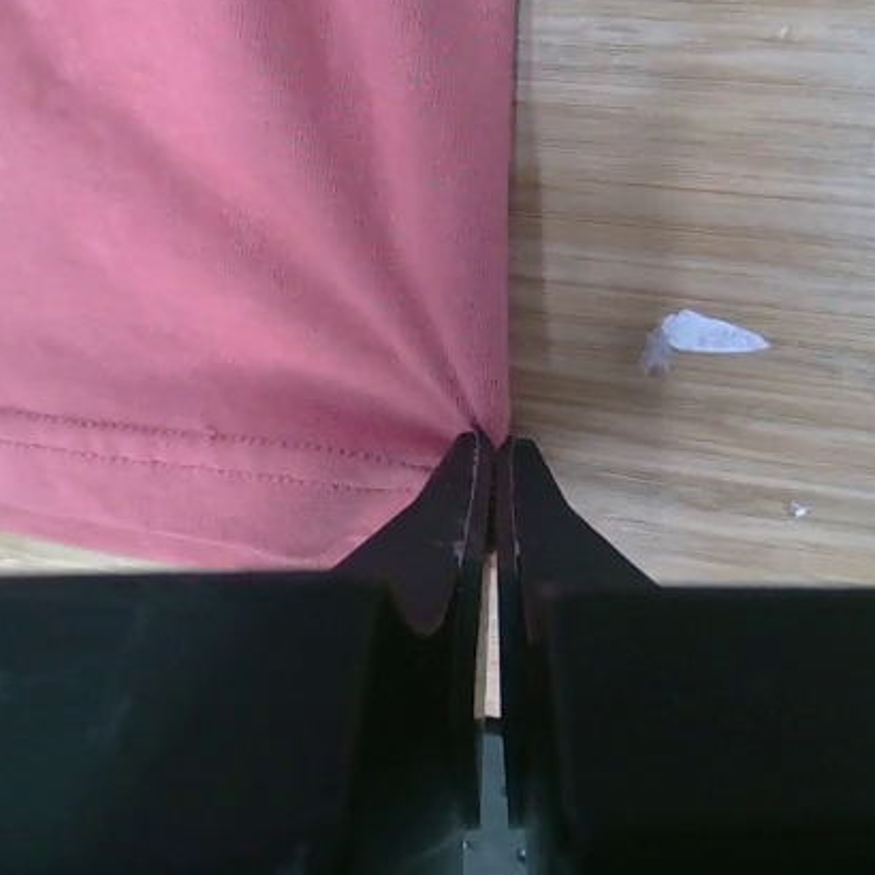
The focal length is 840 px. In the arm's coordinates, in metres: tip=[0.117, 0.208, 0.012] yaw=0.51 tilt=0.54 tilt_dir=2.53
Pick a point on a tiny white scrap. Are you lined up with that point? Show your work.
Tiny white scrap: pixel (686, 331)
Spot straight below the gripper: (495, 463)
Error right in the picture ≈ 0.031 m
Error up in the picture ≈ 0.025 m
Picture right, in the arm's axes = (cos(yaw), sin(yaw)) = (cos(0.51), sin(0.51)) = (0.873, 0.488)
Picture up, in the arm's axes = (-sin(yaw), cos(yaw)) = (-0.488, 0.873)
Move = error right · picture right + error up · picture up = 0.031 · (0.873, 0.488) + 0.025 · (-0.488, 0.873) = (0.015, 0.037) m
Target = tip + move = (0.117, 0.208) + (0.015, 0.037) = (0.132, 0.245) m
Distance to move = √(0.015² + 0.037²) = 0.040 m
Lined up (within 0.02 m)? 0.040 ≥ 0.02, so no
